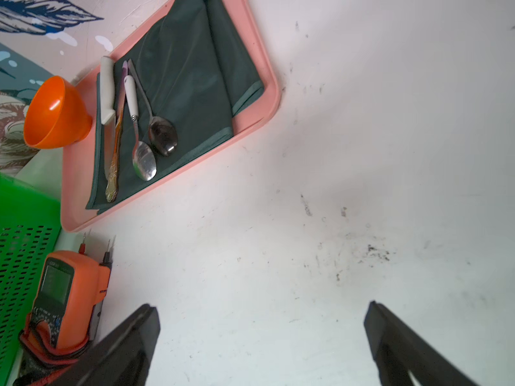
Prompt: Annotating this image, I draw a line starting at the gripper and ending at the orange multimeter at (75, 279). Does it head right or left?
Response: left

Prompt: In the camera's view, which way, left or right, should the orange multimeter at (75, 279) be pushed to move it away from the gripper?
Response: left

